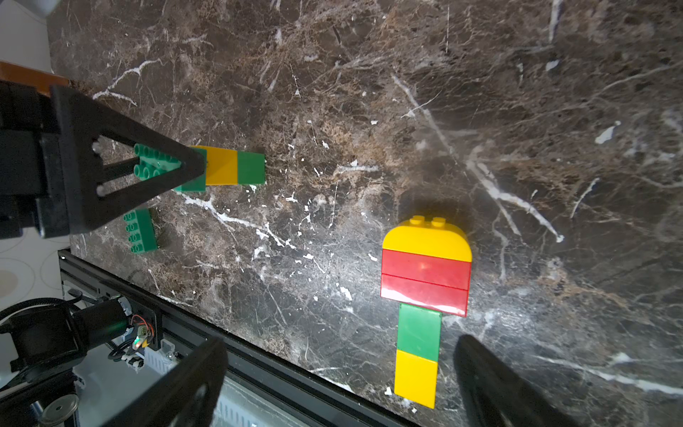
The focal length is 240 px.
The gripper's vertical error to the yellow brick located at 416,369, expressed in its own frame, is 10 cm down.
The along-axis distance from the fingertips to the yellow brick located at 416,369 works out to 6 cm.
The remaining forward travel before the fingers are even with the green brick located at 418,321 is 7 cm.
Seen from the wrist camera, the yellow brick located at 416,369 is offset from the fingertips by 6 cm to the right.
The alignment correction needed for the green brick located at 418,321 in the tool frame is 6 cm to the right and 7 cm down.
